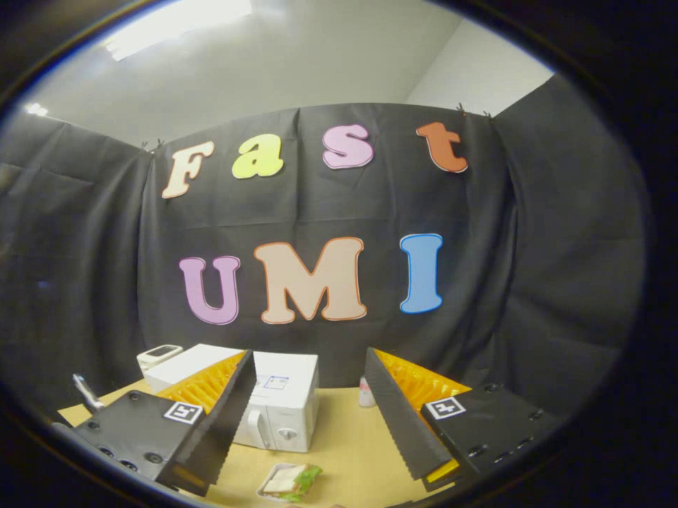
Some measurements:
Query: Estimate the distance that separates the spot at pixel (220, 167) and the spot at pixel (294, 176). Report lengths in cm. No need to be exact.
Result: 35cm
Query: the camera and the spot at pixel (294, 176) less than 30cm apart? (Y/N)
Result: N
Query: Please report the distance between the lens and the spot at pixel (381, 195). Report lengths in cm. No need to be exact.
Result: 78cm
Query: Let me know the depth of the spot at pixel (348, 338). Report lengths in cm. No need to be exact.
Result: 75cm
Query: does the spot at pixel (244, 172) sit further than 190cm away from the lens
(Y/N)
Result: N
Query: How far do you reckon the spot at pixel (348, 338) is from the spot at pixel (244, 172), in cm? No need to be exact.
Result: 83cm
Query: From the camera, how far is the spot at pixel (204, 231), in cm? No need to be exact.
Result: 78cm
Query: Give the depth of the spot at pixel (466, 326) relative to the camera. Report lengths in cm. No need to be exact.
Result: 78cm
